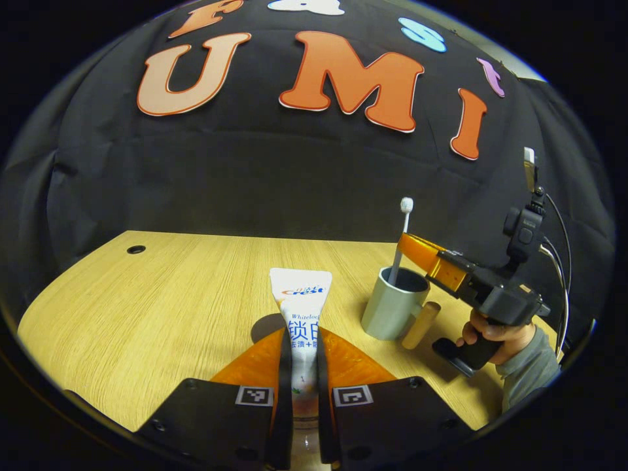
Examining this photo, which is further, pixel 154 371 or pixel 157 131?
pixel 157 131

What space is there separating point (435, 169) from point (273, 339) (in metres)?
0.674

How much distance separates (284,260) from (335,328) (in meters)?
0.251

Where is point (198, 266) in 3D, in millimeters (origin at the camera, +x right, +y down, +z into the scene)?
(-262, 79, 419)

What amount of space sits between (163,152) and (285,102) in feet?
1.118

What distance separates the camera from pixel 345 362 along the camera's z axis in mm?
91

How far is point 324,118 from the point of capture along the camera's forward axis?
0.438 meters

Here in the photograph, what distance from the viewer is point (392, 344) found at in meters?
0.272

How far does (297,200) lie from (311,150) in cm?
15.6

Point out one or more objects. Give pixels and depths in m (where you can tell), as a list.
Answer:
- wooden handle (420,325): 0.217 m
- white toothpaste tube (301,304): 0.138 m
- dark round coaster (263,325): 0.291 m
- grey-green cup (389,313): 0.258 m
- wooden desktop (157,307): 0.266 m
- white toothbrush (395,266)

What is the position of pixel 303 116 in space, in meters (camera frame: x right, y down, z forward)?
(-0.021, -0.325, 0.426)

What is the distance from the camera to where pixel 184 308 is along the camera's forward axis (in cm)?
28.7

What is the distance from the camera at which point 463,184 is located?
1.873 ft

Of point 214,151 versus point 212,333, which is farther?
point 214,151

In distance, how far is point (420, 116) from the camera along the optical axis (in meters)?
0.461

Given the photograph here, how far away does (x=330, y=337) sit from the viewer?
122 millimetres

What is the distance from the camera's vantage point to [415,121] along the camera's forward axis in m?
0.465

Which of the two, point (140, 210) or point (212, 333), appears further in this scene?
point (140, 210)
